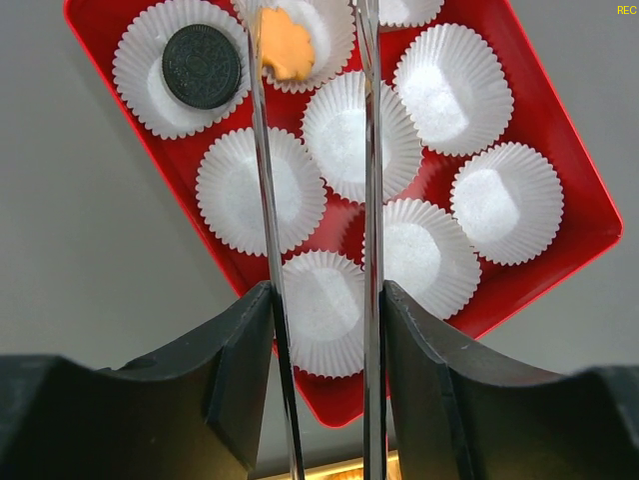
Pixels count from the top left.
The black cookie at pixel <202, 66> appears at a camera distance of 8.9 inches.
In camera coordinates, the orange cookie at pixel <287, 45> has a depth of 9.1 inches.
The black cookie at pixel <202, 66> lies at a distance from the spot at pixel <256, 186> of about 3.0 inches.
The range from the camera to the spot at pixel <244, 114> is 9.4 inches.
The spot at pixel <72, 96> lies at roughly 9.3 inches from the camera.
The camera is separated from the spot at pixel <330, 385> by 9.1 inches.
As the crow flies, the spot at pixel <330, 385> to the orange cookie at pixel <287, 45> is 8.0 inches.
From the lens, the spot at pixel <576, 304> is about 10.9 inches away.
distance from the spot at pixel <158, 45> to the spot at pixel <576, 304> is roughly 12.7 inches
